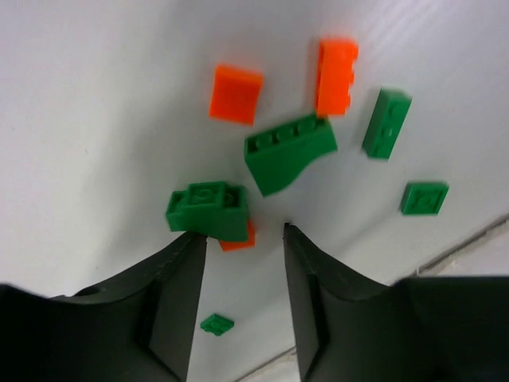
Q: I need the width of the green sloped brick at (208, 211). (Unit: centimeters) Digits only.
A: 2.3
Q: I need the width of the orange studded brick at (336, 76). (Unit: centimeters) Digits only.
A: 1.2
Q: I need the width of the orange flat tile at (236, 94). (Unit: centimeters) Digits only.
A: 1.6
Q: Where along the depth axis is the large green curved brick at (288, 153), counting from the camera? (Unit: centimeters) Digits only.
A: 10.8
Q: In the real world, how long is the orange studded brick at (336, 76)? (Unit: centimeters) Digits only.
A: 2.5
Q: I'm trying to tell which is farther from the camera, the green sloped brick at (208, 211) or the orange studded brick at (336, 76).
A: green sloped brick
Q: Say the depth of the orange flat tile at (236, 94). (Unit: centimeters) Digits only.
A: 10.5
